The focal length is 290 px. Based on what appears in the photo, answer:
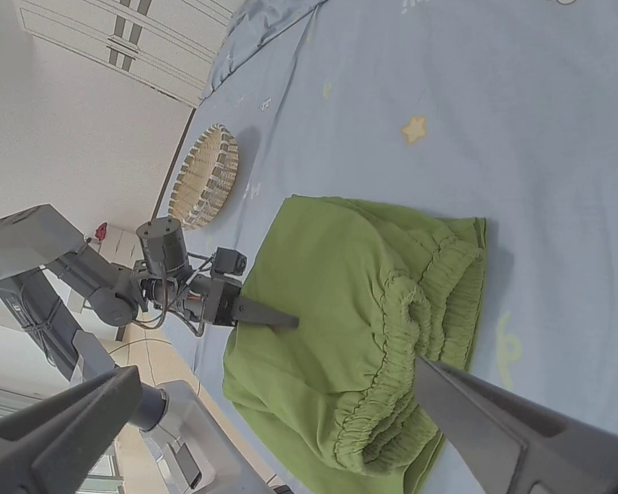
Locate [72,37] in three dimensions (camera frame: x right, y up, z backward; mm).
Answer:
(-1759, 1584, -1471)

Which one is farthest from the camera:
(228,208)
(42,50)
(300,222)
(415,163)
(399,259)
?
(42,50)

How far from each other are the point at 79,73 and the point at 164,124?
3.991ft

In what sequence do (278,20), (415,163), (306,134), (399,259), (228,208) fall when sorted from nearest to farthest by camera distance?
(399,259) → (415,163) → (306,134) → (228,208) → (278,20)

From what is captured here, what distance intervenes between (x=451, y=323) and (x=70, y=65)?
4.095m

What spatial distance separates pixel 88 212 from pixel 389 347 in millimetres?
3684

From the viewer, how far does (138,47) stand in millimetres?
1583

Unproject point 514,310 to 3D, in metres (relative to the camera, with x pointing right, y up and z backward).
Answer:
(0.152, -0.048, -0.196)

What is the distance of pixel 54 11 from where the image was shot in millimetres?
1166

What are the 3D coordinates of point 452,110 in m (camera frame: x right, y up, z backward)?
(0.154, 0.139, -0.278)

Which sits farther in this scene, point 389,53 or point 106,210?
point 106,210

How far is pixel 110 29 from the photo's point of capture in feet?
4.615

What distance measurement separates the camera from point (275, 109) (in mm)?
594

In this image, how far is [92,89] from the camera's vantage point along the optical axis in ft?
8.318

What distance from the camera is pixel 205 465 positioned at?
14.48 inches

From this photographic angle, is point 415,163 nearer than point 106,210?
Yes

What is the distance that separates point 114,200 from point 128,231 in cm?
41.2

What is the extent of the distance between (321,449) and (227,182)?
514 mm

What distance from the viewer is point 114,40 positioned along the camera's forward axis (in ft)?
4.985

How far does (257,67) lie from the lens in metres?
0.800

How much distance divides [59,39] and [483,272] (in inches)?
115.06

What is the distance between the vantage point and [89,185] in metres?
2.762

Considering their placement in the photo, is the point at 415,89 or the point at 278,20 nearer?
the point at 415,89
